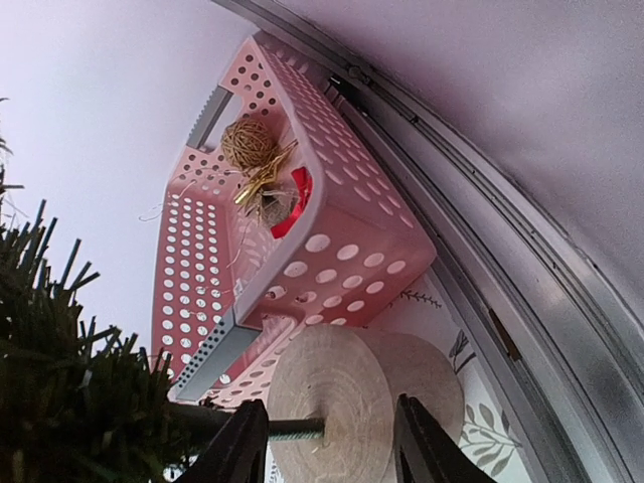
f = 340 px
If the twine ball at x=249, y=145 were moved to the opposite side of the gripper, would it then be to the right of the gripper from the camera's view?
Yes
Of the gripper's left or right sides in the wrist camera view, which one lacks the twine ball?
Right
